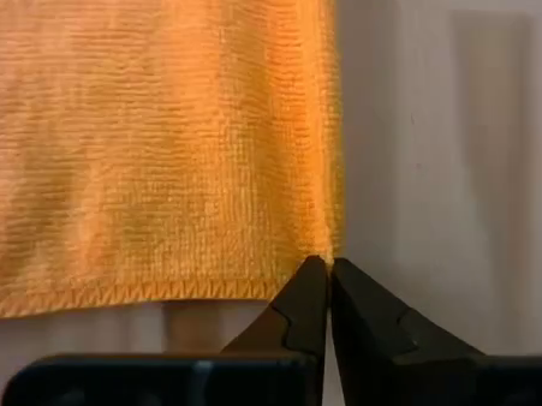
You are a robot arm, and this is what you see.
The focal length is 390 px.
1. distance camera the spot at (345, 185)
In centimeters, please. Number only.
11.7
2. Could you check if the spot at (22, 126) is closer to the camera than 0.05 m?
No.
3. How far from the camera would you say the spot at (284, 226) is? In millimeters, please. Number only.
112
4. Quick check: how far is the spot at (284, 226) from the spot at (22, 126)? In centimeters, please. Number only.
7.6
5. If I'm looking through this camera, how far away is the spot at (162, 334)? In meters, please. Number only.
0.109
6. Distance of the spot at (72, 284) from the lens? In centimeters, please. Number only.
10.6
